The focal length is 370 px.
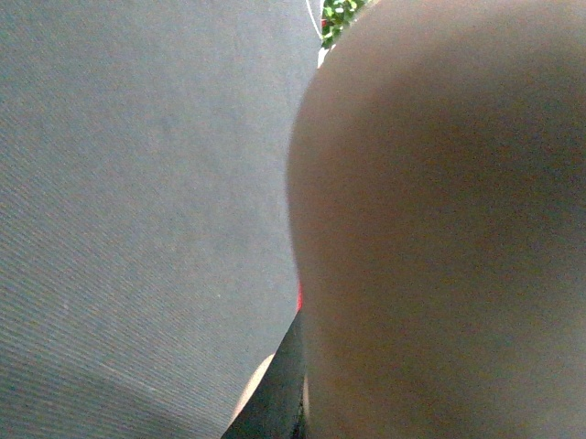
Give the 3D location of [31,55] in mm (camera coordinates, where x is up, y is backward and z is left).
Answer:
(83, -177, 130)

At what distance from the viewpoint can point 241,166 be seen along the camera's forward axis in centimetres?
34.0

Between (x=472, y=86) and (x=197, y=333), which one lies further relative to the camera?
(x=197, y=333)

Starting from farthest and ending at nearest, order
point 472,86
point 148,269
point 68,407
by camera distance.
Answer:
point 148,269 > point 68,407 > point 472,86

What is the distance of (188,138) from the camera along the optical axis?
0.273 meters

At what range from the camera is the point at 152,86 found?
9.88 inches

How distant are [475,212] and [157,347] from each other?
194mm

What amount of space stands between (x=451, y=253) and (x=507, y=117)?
0.050 feet

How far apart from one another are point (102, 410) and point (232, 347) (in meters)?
0.099

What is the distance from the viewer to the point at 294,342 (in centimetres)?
8.0

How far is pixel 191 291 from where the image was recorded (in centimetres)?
22.9

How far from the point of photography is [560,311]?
0.136 feet

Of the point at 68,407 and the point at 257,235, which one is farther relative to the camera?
the point at 257,235

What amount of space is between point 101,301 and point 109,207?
49 mm

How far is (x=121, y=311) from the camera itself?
7.18 inches

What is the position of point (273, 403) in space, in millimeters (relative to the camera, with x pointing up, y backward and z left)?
(-31, -65, 5)

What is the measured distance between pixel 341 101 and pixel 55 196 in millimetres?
172

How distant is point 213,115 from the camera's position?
0.321 m

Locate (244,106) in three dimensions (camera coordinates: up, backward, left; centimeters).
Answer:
(12.9, -39.2, 6.1)

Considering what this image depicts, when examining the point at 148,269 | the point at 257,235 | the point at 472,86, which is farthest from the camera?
the point at 257,235

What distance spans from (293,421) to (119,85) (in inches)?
8.98

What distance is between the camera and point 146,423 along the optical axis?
18.0 centimetres

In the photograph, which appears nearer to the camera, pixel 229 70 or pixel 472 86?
pixel 472 86
